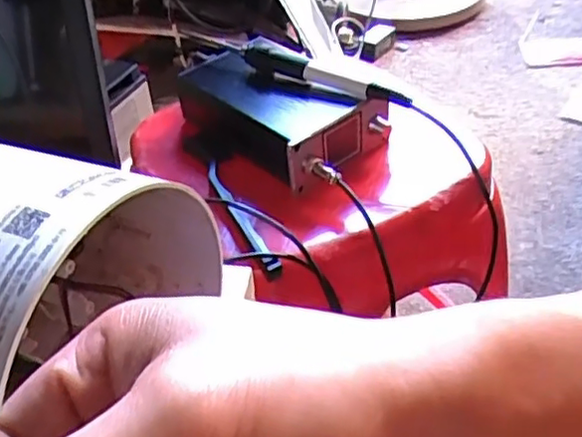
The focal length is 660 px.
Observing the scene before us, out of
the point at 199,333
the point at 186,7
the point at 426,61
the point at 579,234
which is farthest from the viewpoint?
the point at 426,61

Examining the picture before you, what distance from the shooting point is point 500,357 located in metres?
0.18

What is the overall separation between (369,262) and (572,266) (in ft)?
2.07

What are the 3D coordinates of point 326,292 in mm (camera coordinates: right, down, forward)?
(24, 50, 448)

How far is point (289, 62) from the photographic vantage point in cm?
53.0

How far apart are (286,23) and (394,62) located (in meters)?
0.38

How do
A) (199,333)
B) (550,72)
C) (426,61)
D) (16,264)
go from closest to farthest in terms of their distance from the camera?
(199,333)
(16,264)
(550,72)
(426,61)

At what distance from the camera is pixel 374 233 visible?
1.496ft

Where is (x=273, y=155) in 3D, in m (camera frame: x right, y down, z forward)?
(-0.014, -0.047, 0.495)

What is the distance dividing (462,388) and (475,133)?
1147 mm

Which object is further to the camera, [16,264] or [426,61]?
[426,61]

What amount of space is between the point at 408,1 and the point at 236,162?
1287 mm

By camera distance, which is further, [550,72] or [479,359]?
[550,72]

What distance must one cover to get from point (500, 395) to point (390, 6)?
1628 mm

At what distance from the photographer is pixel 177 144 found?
1.833 ft

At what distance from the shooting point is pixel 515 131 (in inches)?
48.73

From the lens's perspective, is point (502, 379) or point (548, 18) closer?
point (502, 379)

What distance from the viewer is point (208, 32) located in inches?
44.39

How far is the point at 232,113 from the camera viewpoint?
1.701 feet

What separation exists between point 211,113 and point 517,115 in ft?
2.97

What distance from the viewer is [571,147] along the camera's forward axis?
119.7 centimetres

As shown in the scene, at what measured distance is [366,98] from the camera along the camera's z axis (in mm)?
502

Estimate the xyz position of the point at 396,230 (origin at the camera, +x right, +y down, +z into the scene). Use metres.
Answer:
(0.075, 0.008, 0.466)
